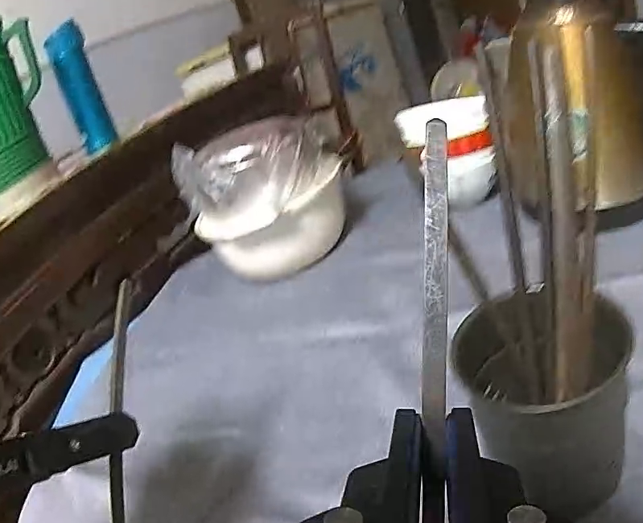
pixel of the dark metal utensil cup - (548, 409)
